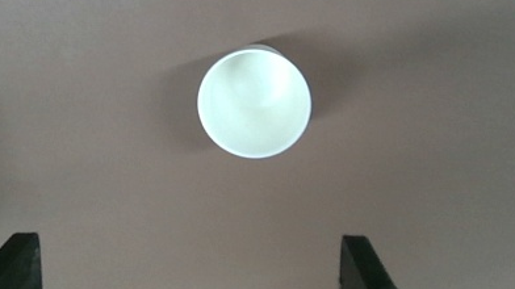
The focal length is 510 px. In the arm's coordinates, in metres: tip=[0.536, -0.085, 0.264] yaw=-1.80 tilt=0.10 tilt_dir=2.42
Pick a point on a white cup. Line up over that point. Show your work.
White cup: at (234, 103)
Going straight down, the gripper lands at: (223, 95)
Error right in the picture ≈ 0.008 m
Error up in the picture ≈ -0.008 m
Picture right, in the arm's axes = (cos(yaw), sin(yaw)) = (cos(-1.80), sin(-1.80)) = (-0.227, -0.974)
Picture up, in the arm's axes = (-sin(yaw), cos(yaw)) = (0.974, -0.227)
Move = error right · picture right + error up · picture up = 0.008 · (-0.227, -0.974) + (-0.008) · (0.974, -0.227) = (-0.010, -0.006) m
Goal = tip + move = (0.536, -0.085) + (-0.010, -0.006) = (0.526, -0.091) m
Distance to move = √((-0.010)² + (-0.006)²) = 0.012 m
Lined up before the move (within 0.02 m)? 0.012 < 0.02, so yes
